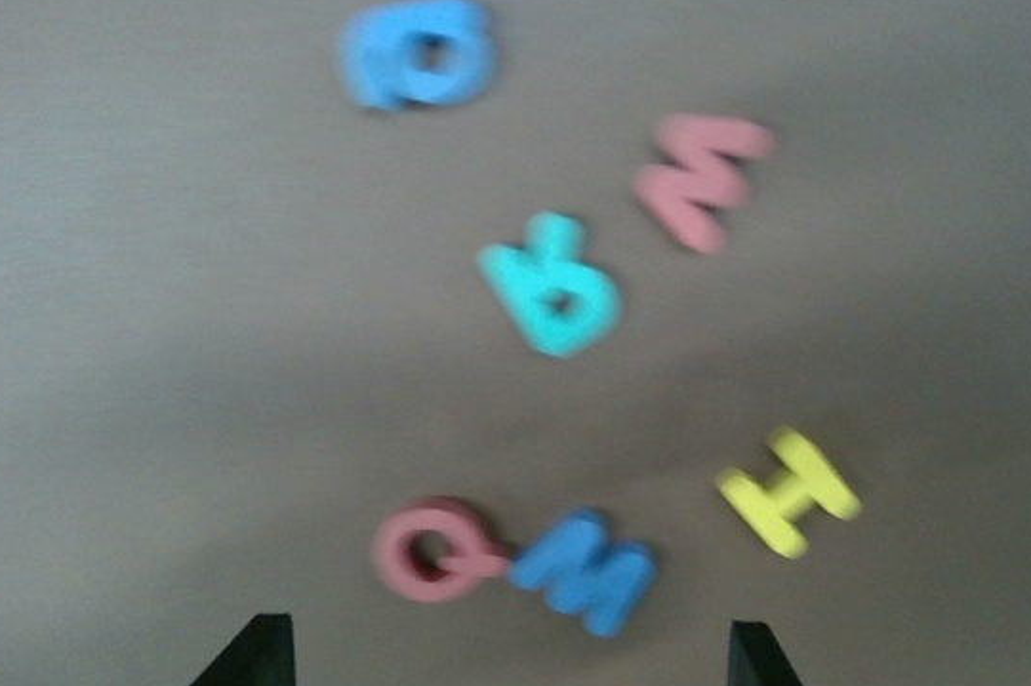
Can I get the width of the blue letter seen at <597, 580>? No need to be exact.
4 cm

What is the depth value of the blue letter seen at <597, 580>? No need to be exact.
23 cm

